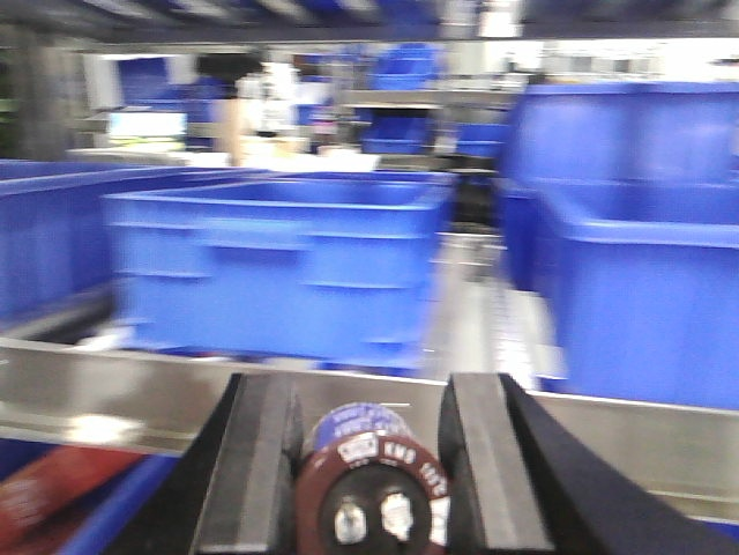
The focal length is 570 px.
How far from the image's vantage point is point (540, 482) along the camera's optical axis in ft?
0.276

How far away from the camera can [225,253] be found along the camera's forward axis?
559 millimetres

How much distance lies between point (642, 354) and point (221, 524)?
1.639 ft

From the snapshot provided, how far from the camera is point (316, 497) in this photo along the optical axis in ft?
0.318

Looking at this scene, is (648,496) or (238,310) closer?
(648,496)

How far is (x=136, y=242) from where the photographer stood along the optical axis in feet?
1.894

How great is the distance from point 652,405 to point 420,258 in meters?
0.243

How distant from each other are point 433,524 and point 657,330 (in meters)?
0.462

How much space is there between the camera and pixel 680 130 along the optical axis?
91.6cm

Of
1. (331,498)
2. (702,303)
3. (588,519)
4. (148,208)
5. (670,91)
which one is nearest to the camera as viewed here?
(588,519)

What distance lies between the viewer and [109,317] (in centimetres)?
72.1

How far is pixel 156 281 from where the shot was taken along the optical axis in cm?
58.5

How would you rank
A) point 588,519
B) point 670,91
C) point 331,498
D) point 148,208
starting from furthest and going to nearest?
point 670,91 > point 148,208 > point 331,498 > point 588,519

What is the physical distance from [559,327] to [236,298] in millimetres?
319

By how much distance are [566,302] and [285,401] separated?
47.7 cm

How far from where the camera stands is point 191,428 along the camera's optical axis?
56.6cm

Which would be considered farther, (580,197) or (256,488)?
(580,197)

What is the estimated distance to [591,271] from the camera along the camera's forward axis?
19.55 inches

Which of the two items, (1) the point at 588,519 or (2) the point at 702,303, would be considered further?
(2) the point at 702,303

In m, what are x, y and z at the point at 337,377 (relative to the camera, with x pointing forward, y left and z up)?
(0.541, 0.027, -0.110)

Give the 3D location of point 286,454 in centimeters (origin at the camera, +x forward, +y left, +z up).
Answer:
(9.5, 1.3, -3.2)

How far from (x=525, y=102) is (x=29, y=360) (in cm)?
80.9

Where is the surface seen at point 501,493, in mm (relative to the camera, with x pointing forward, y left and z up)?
(83, -20, -34)
